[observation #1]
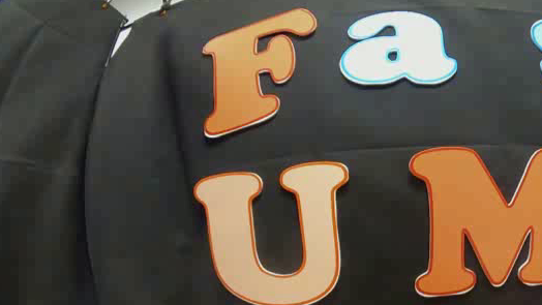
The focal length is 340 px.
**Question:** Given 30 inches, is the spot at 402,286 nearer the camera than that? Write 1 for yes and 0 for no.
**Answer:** 1

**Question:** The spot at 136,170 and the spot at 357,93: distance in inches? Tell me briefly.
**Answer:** Somewhere around 21.5 inches.

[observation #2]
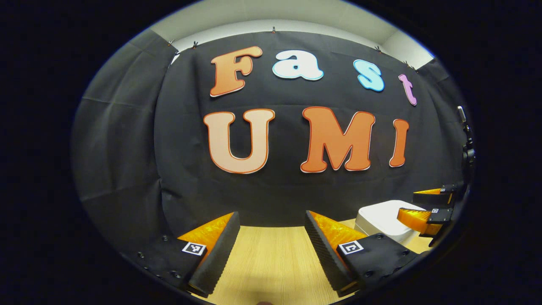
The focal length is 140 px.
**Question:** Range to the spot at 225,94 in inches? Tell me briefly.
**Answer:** Somewhere near 22.4 inches.

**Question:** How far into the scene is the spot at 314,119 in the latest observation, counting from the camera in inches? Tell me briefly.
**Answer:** Around 21.7 inches.

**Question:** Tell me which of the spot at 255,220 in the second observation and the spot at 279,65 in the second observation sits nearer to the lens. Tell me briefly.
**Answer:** Looks like the spot at 279,65 in the second observation.

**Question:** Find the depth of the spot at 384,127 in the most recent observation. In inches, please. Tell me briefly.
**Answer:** Approximately 20.3 inches.

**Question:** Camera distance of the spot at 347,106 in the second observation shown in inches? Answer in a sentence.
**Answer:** That's 21.2 inches.

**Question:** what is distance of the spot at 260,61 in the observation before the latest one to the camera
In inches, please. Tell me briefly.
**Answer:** Approximately 28.6 inches.

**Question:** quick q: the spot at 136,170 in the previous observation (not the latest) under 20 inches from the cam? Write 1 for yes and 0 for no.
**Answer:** 0

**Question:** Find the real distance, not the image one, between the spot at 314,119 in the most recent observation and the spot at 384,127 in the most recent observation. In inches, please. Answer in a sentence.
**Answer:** They're about 16.2 inches apart.

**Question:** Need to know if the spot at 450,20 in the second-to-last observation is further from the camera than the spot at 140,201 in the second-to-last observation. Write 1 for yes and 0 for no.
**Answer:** 0

